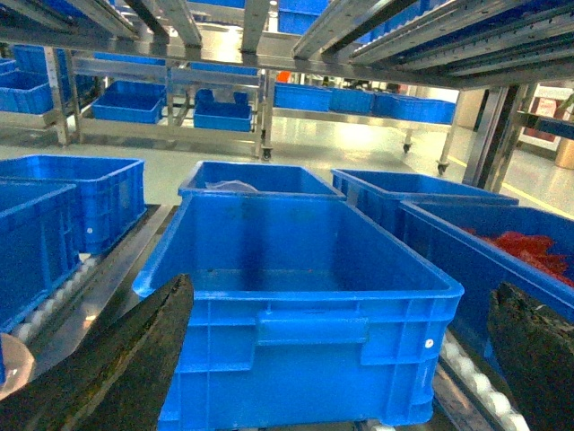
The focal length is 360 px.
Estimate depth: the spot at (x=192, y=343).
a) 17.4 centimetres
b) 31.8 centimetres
b
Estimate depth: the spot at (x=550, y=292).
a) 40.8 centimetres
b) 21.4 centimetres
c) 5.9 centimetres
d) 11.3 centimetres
a
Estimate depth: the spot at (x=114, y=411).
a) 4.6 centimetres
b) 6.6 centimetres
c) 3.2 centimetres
b
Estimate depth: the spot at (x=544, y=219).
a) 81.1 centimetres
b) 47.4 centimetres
a
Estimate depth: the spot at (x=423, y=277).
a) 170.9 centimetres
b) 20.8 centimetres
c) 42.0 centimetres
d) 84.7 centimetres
c
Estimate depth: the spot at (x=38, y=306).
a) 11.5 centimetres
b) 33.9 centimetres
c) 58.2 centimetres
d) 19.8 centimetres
c
